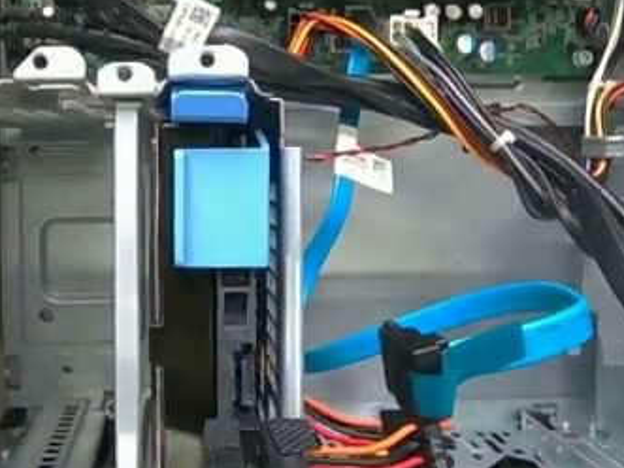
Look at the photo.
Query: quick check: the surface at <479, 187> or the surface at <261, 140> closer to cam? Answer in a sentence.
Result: The nearer to the camera, of the surface at <479, 187> and the surface at <261, 140>, is the surface at <261, 140>.
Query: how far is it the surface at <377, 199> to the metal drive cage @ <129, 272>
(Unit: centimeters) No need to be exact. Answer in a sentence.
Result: The 3D distance between the surface at <377, 199> and the metal drive cage @ <129, 272> comes to 18 cm.
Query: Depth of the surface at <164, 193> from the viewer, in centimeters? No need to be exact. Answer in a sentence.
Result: Seen from the camera, the surface at <164, 193> lies at a depth of 17 cm.
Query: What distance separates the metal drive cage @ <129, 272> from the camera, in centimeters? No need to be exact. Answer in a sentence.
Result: The distance from the camera to the metal drive cage @ <129, 272> is 16 cm.
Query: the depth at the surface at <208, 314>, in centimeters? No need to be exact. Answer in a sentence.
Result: Looking through the camera, the surface at <208, 314> is about 17 cm away.
